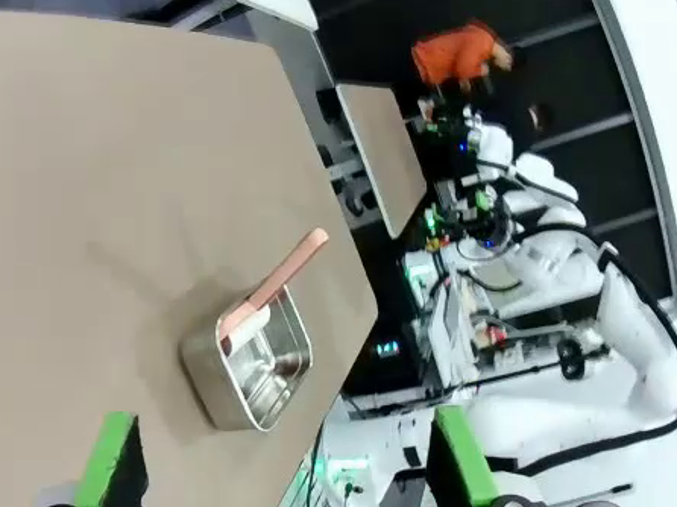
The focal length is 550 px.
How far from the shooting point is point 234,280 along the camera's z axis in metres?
0.656

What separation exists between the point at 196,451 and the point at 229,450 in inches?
2.23

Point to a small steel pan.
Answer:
(248, 365)

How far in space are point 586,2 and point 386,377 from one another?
3030 mm

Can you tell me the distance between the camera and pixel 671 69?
3.354m

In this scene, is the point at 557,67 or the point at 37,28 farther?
the point at 557,67

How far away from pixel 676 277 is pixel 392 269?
10.080ft

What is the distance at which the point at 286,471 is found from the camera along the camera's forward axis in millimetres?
632

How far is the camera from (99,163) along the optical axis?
487 millimetres

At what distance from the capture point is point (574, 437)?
2.803 ft

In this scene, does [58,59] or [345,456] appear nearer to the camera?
[58,59]

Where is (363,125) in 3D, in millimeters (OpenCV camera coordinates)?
(102, -494, 2092)

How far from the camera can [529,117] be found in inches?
153.63

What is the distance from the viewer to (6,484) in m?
0.297

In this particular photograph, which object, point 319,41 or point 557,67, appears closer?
point 557,67

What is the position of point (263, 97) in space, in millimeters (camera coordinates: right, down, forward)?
(-127, -271, 926)

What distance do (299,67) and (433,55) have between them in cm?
108.8

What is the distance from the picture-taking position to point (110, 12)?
2046 mm
